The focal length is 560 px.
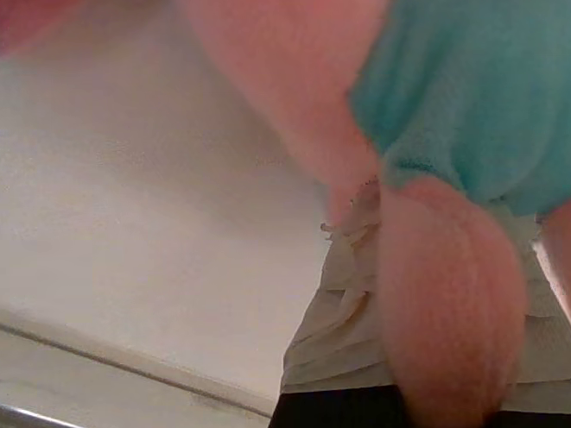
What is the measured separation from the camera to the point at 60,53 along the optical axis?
185 mm

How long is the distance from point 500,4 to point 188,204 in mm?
117

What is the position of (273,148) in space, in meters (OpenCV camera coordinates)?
(-0.003, -0.022, 0.195)

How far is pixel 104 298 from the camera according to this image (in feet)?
0.636

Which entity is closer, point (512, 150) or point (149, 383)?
point (512, 150)

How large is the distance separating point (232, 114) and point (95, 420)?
0.370ft

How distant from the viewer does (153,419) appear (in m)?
0.199

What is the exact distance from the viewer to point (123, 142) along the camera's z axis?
0.623 ft

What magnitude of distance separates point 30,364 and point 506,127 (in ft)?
0.542

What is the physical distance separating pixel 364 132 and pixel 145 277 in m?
0.103

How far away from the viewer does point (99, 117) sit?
18.9 cm

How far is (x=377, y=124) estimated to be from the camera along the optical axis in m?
0.119

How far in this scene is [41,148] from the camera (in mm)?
187

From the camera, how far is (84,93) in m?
0.187

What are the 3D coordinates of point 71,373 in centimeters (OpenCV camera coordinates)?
(-6.9, 5.3, 19.6)

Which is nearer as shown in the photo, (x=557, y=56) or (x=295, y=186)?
(x=557, y=56)

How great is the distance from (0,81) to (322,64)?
113 millimetres

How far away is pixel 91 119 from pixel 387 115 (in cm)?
10.8

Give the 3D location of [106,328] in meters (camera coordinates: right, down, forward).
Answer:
(-0.058, 0.038, 0.195)

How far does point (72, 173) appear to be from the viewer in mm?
189

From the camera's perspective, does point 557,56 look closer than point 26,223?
Yes
